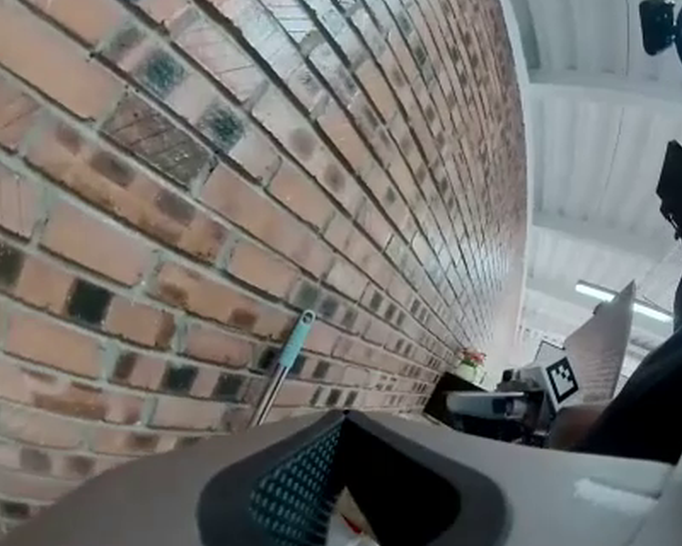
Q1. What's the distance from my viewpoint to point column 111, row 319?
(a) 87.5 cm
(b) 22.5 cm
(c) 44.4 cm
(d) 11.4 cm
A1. (b) 22.5 cm

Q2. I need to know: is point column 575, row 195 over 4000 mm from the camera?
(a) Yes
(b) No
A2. (b) No

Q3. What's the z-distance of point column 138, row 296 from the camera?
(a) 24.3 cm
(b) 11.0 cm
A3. (a) 24.3 cm

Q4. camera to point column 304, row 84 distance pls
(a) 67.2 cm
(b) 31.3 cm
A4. (b) 31.3 cm

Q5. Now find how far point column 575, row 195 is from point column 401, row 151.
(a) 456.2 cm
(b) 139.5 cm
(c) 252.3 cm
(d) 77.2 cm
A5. (c) 252.3 cm

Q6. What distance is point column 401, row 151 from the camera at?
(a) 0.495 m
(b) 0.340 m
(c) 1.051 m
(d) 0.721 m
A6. (a) 0.495 m

